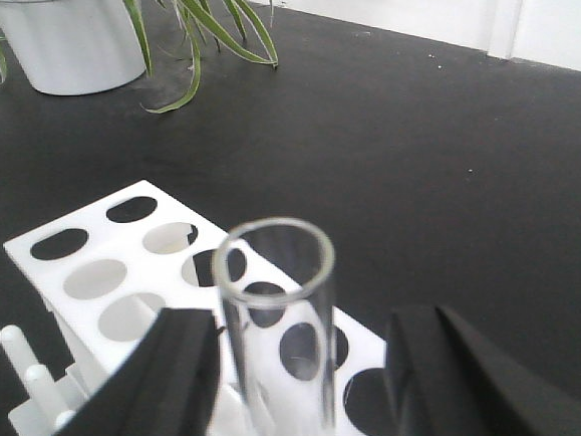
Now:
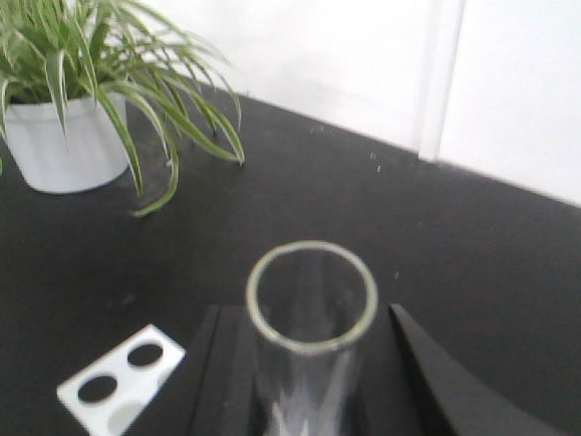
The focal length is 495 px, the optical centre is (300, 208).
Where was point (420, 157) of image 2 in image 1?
[491, 54]
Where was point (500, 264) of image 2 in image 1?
out of view
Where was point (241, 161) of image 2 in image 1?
[274, 63]
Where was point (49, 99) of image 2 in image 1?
out of view
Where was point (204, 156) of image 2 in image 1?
[232, 61]
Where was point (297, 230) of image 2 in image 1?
[341, 127]
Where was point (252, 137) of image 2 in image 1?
[287, 43]
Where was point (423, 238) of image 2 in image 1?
[502, 132]
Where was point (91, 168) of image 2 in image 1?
[101, 65]
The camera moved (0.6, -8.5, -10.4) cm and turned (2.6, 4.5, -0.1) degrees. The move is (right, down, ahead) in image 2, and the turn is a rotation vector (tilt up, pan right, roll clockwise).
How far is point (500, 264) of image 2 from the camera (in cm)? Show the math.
Same point in image 1: out of view, so can't triangulate
Depth by eye ≈ 55.2 cm
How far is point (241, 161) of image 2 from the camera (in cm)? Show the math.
Same point in image 1: (274, 63)
Lens distortion: small
Corrected for the turn = (274, 63) rotated by (-2.6, -4.5, 0.1) degrees = (236, 86)
Parallax in y = 86 - 161 = -75 px
Pixels from centre = 86 - 208 = -122 px
Depth = (focal length × move down - pixels from centre × move ahead) / parallax = (495 × (-8.5) - (-122) × (-10.4)) / (-75) = (-4207.5 - 1268.8) / (-75) = -5476.3 / (-75) = 73.0 cm
